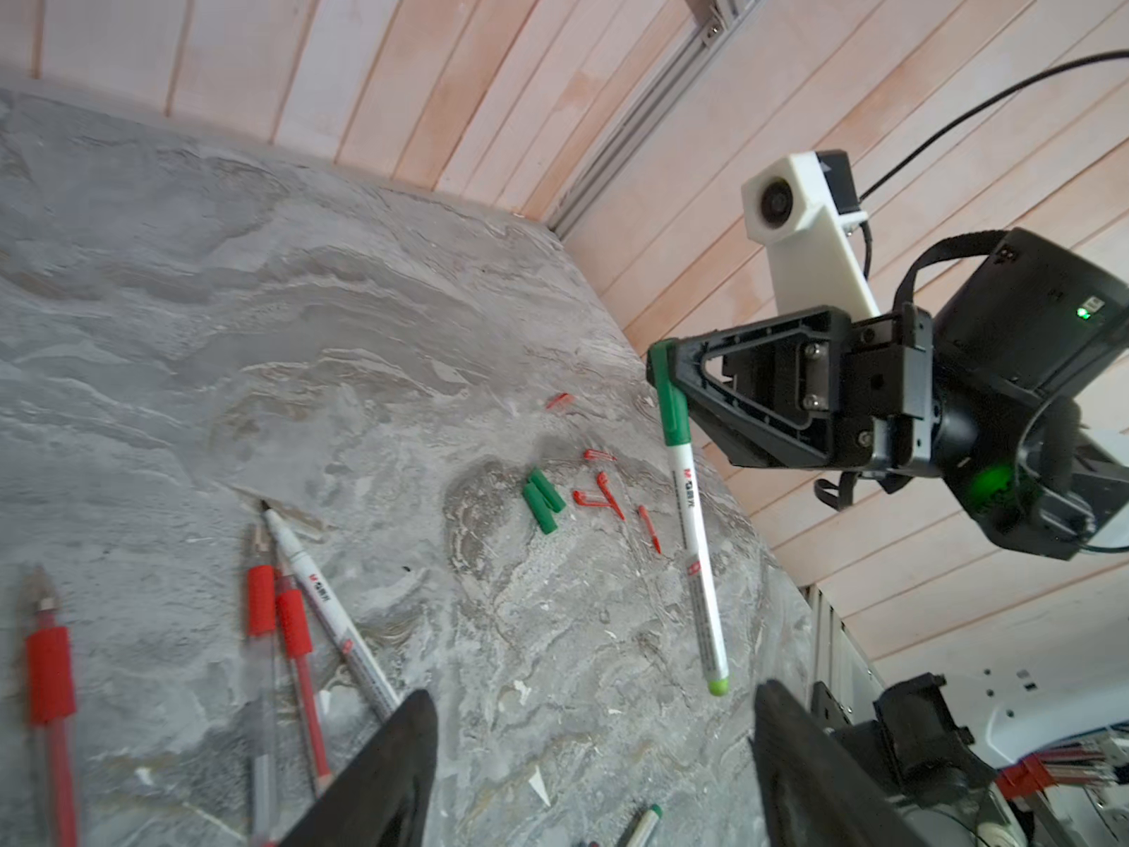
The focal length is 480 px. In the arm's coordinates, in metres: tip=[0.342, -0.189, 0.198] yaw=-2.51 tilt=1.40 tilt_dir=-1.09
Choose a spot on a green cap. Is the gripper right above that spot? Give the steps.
Green cap: pixel (670, 399)
Where the gripper would land: below the image
Offset right in the image ≈ 0.027 m
Offset up in the image ≈ 0.107 m
Image right, in the arm's axes = (cos(yaw), sin(yaw)) = (cos(-2.51), sin(-2.51)) = (-0.807, -0.590)
Image up, in the arm's axes = (-sin(yaw), cos(yaw)) = (0.590, -0.807)
Move = offset right × image right + offset up × image up = 0.027 × (-0.807, -0.590) + 0.107 × (0.590, -0.807) = (0.041, -0.102) m
Target = tip + move = (0.342, -0.189) + (0.041, -0.102) = (0.383, -0.291) m
Length of the move = √(0.041² + (-0.102)²) = 0.110 m
Lined up (within 0.02 m)? 0.110 ≥ 0.02, so no
